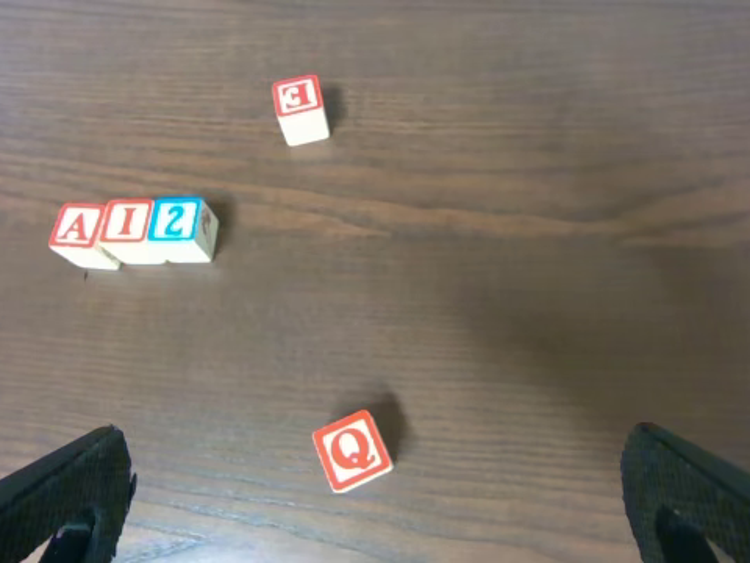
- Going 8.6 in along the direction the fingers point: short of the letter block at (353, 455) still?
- no
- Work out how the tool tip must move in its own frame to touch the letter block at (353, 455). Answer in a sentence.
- The fingertips will meet the letter block at (353, 455) after a gripper-frame move of 0.8 cm to the left, 10.5 cm down and 11.2 cm forward.
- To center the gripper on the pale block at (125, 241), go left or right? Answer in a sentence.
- The side of the gripper that the pale block at (125, 241) is on is the left.
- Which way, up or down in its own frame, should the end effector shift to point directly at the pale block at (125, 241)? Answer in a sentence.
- To aim directly at the pale block at (125, 241), the end effector must shift, in its own frame, down.
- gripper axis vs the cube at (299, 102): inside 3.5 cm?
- no
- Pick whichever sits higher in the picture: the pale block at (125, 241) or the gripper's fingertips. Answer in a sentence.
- In the picture, the pale block at (125, 241) appears higher than the gripper's fingertips.
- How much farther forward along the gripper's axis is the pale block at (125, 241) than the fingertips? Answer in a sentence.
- Along where the gripper points, the separation between its tips and the pale block at (125, 241) is 20.6 cm.
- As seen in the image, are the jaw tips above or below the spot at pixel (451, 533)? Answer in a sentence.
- In the image, the jaw tips are above the spot at pixel (451, 533).
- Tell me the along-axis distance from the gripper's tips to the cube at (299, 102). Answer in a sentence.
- The fingertips would draw even with the cube at (299, 102) after a forward move of 27.0 cm.
